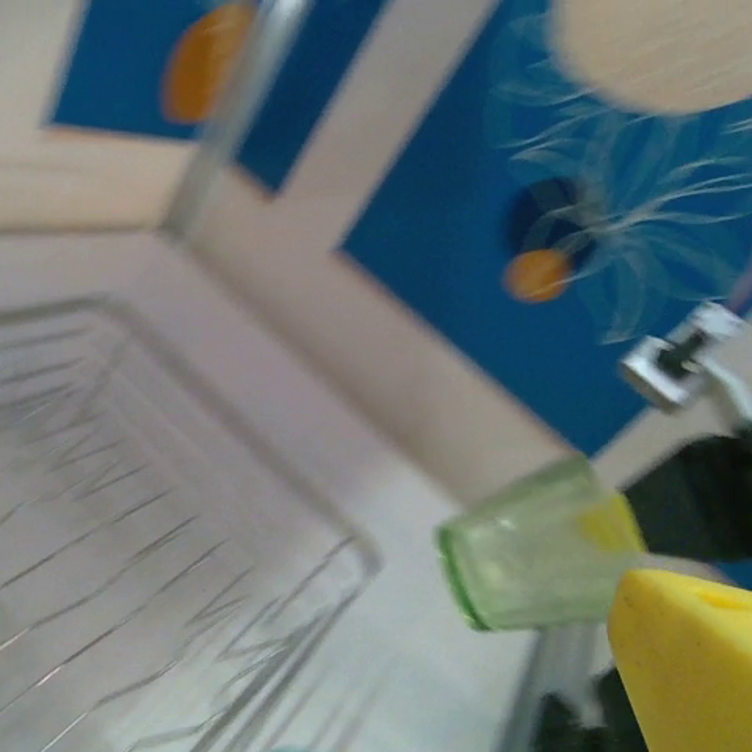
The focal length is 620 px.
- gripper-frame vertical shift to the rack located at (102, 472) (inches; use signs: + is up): -8.6
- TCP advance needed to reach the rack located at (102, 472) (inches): 13.8
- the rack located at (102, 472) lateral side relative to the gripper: left
